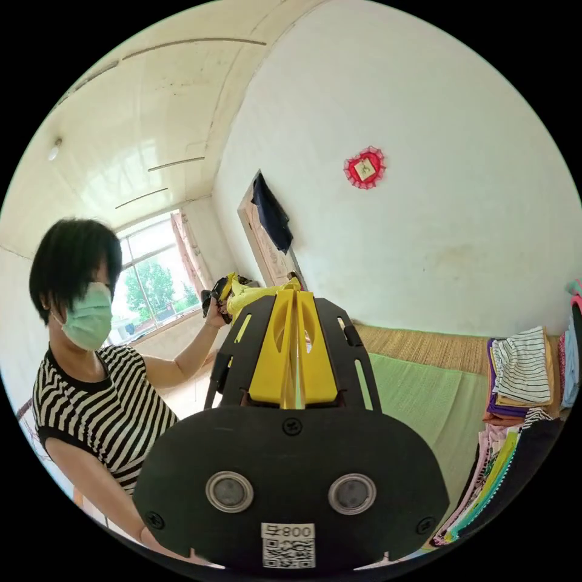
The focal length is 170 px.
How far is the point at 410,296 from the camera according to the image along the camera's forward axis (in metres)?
1.16

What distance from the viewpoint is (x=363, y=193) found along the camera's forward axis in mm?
1126

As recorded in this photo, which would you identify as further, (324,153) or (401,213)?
(324,153)

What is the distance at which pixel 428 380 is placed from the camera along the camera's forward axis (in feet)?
2.38

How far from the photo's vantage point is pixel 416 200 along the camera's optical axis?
841 mm

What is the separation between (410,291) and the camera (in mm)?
1148

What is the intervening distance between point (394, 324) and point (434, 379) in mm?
709

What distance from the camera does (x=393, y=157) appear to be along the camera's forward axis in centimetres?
79.4

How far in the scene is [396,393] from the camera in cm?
77.9

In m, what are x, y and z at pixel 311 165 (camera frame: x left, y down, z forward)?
(-0.171, -1.239, 1.343)

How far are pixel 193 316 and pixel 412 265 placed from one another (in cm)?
452.4

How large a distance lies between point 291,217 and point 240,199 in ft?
4.70

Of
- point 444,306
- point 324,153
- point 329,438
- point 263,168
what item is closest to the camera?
point 329,438

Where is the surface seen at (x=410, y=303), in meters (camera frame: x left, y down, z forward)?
(-0.945, 0.063, 1.182)

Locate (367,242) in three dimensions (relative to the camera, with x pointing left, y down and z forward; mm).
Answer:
(-625, -443, 1308)

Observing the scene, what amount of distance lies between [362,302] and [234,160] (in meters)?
3.02

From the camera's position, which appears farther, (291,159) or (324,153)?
(291,159)

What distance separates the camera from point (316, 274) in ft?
6.73

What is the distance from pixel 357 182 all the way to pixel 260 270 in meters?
2.57

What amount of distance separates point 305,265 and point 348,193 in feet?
3.57

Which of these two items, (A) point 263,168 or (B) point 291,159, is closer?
(B) point 291,159

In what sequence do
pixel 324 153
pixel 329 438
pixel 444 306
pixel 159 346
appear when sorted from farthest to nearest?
1. pixel 159 346
2. pixel 324 153
3. pixel 444 306
4. pixel 329 438

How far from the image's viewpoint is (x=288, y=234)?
2.18 metres
